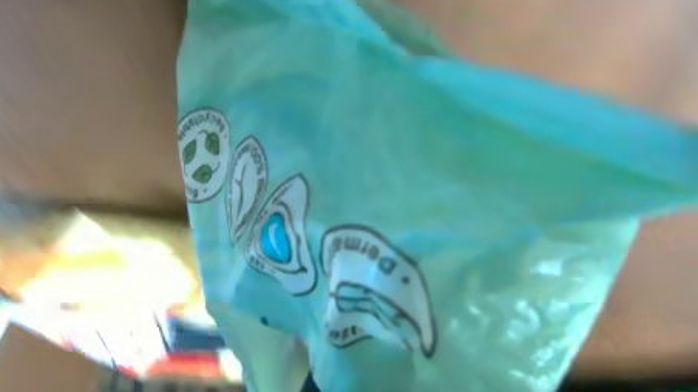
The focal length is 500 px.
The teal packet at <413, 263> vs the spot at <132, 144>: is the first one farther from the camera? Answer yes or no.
no
